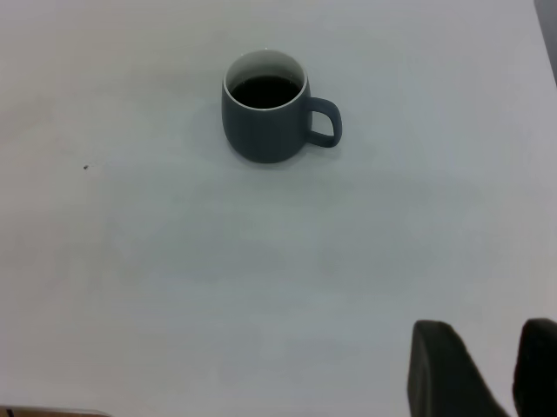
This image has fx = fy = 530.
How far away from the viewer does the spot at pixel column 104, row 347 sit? 0.473 metres
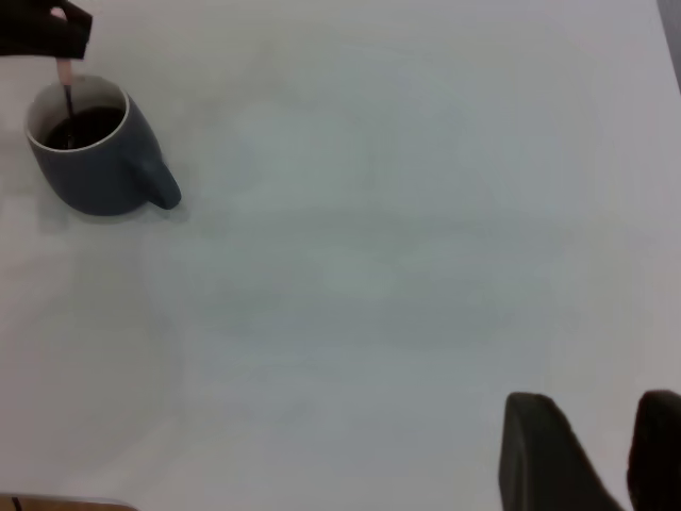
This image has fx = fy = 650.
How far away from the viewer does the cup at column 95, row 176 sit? 0.516 metres
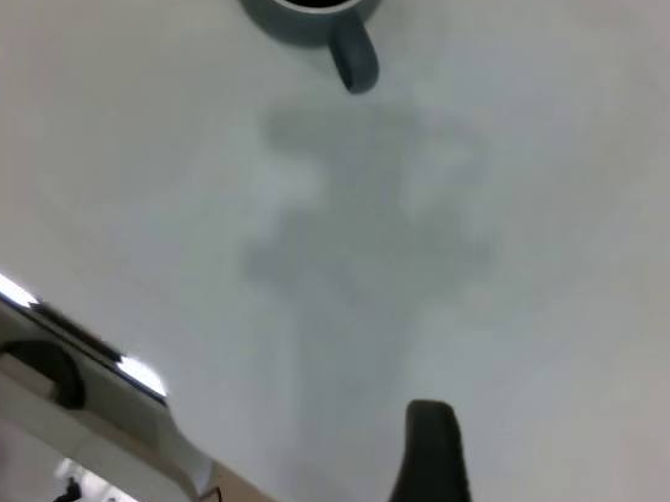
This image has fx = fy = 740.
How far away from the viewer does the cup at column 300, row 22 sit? 0.412 metres
